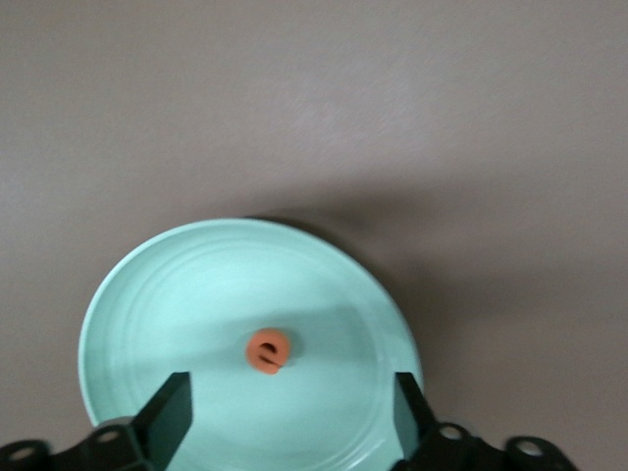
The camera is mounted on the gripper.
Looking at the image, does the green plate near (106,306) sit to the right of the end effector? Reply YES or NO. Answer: NO
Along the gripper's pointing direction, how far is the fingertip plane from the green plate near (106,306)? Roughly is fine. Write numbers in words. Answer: Fifty-three millimetres
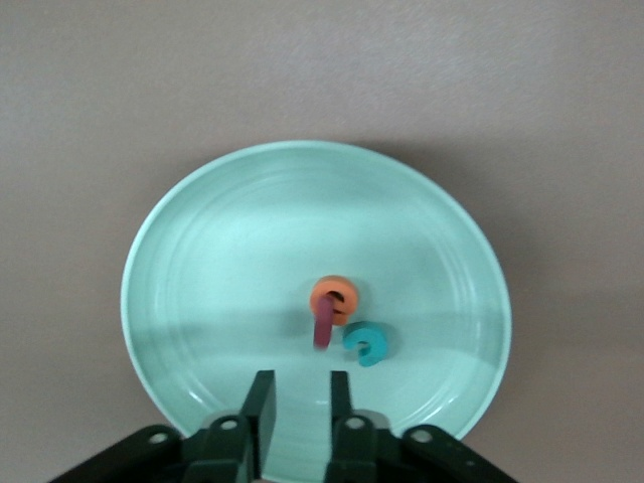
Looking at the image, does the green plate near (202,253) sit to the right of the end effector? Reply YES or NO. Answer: NO
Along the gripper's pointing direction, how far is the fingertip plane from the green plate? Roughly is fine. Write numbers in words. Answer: Forty-seven millimetres
